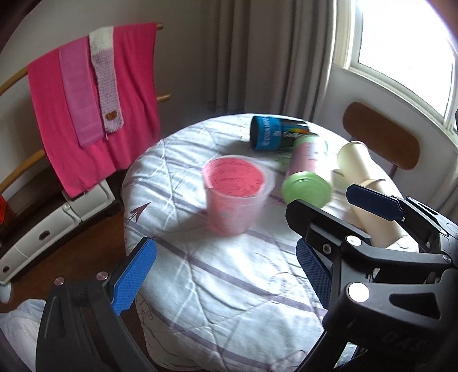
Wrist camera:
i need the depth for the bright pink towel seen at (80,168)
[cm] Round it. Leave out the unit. 69
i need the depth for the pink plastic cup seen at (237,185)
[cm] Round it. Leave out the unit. 20
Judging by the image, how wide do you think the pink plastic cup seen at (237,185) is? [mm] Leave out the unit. 61
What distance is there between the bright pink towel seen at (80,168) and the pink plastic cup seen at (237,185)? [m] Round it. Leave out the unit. 0.92
